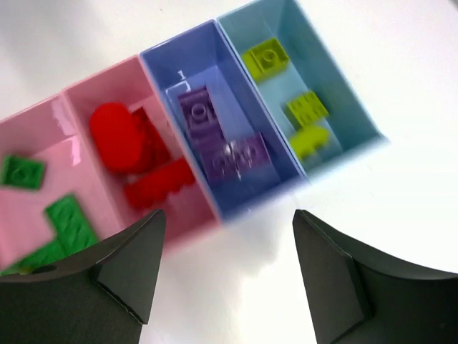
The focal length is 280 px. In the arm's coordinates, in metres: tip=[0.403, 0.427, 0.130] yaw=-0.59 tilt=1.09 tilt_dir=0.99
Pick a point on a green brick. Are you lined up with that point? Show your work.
Green brick: at (21, 172)
Spot straight below the gripper: (231, 225)
Error right in the picture ≈ -0.209 m
Error up in the picture ≈ 0.055 m
Picture right, in the arm's axes = (cos(yaw), sin(yaw)) = (cos(-0.59), sin(-0.59)) = (0.831, -0.556)
Picture up, in the arm's axes = (-sin(yaw), cos(yaw)) = (0.556, 0.831)
Move = error right × picture right + error up × picture up = -0.209 × (0.831, -0.556) + 0.055 × (0.556, 0.831) = (-0.143, 0.162) m
Goal = tip + move = (0.403, 0.427) + (-0.143, 0.162) = (0.260, 0.589) m
Distance to move = √((-0.143)² + 0.162²) = 0.216 m
Lined up (within 0.02 m)? 0.216 ≥ 0.02, so no
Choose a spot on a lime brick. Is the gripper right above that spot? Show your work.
Lime brick: at (266, 59)
Spot straight below the gripper: (231, 225)
Error right in the picture ≈ 0.038 m
Error up in the picture ≈ 0.179 m
Picture right, in the arm's axes = (cos(yaw), sin(yaw)) = (cos(-0.59), sin(-0.59)) = (0.831, -0.556)
Picture up, in the arm's axes = (-sin(yaw), cos(yaw)) = (0.556, 0.831)
Move = error right × picture right + error up × picture up = 0.038 × (0.831, -0.556) + 0.179 × (0.556, 0.831) = (0.131, 0.128) m
Goal = tip + move = (0.403, 0.427) + (0.131, 0.128) = (0.534, 0.555) m
Distance to move = √(0.131² + 0.128²) = 0.183 m
Lined up (within 0.02 m)? 0.183 ≥ 0.02, so no
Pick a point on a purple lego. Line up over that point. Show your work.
Purple lego: at (202, 123)
Spot straight below the gripper: (231, 225)
Error right in the picture ≈ -0.027 m
Error up in the picture ≈ 0.096 m
Picture right, in the arm's axes = (cos(yaw), sin(yaw)) = (cos(-0.59), sin(-0.59)) = (0.831, -0.556)
Picture up, in the arm's axes = (-sin(yaw), cos(yaw)) = (0.556, 0.831)
Move = error right × picture right + error up × picture up = -0.027 × (0.831, -0.556) + 0.096 × (0.556, 0.831) = (0.031, 0.095) m
Goal = tip + move = (0.403, 0.427) + (0.031, 0.095) = (0.434, 0.522) m
Distance to move = √(0.031² + 0.095²) = 0.100 m
Lined up already (within 0.02 m)? 0.100 ≥ 0.02, so no
